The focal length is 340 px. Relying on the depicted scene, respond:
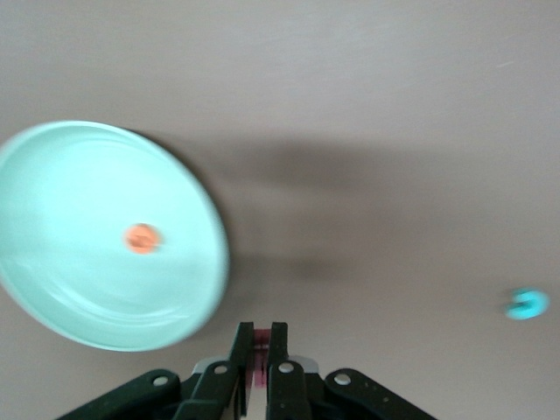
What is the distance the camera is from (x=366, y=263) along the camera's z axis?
0.279 meters

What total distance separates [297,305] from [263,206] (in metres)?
0.095

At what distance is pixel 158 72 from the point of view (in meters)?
0.245

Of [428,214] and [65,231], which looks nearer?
[428,214]

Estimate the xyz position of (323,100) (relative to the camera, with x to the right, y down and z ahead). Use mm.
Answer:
(29, -81, 242)

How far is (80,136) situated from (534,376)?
43.1 centimetres

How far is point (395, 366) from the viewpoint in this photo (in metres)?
0.309

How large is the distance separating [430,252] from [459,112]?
10.8cm

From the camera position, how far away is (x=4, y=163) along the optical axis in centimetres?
25.1

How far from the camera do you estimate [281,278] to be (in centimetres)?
29.0

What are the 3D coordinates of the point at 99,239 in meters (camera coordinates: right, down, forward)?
(-0.156, 0.022, 0.287)

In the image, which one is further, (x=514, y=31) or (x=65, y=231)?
(x=65, y=231)

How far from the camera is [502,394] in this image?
309 millimetres

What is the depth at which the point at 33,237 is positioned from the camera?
286 millimetres

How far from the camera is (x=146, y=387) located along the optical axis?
105mm

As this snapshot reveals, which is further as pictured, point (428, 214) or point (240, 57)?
point (428, 214)

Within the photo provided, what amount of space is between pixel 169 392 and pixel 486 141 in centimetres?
25.2

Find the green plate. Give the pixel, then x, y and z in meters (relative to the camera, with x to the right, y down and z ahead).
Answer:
(52,289), at (-0.204, 0.067, 0.298)
